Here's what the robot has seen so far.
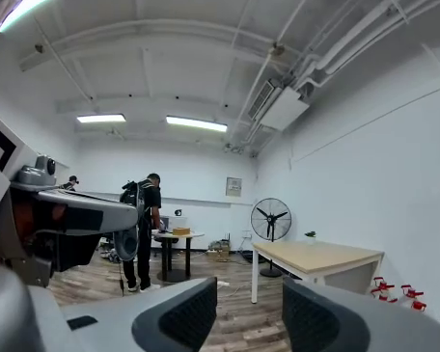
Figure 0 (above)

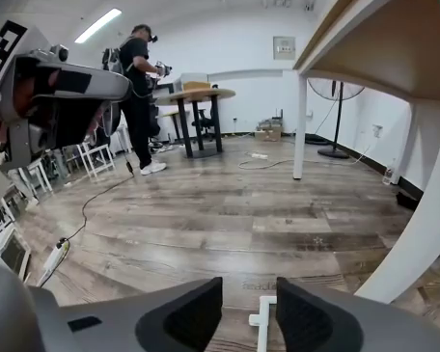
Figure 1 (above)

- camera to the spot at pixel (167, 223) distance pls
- 0.68 m
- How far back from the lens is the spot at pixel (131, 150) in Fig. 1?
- 4.02 m
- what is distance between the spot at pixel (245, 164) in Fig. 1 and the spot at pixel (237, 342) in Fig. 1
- 1.27 m
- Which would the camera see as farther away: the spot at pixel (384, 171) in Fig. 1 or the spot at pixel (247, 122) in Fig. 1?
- The spot at pixel (247, 122) in Fig. 1
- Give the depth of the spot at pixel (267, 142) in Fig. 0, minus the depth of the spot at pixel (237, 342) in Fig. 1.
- 3.50 m
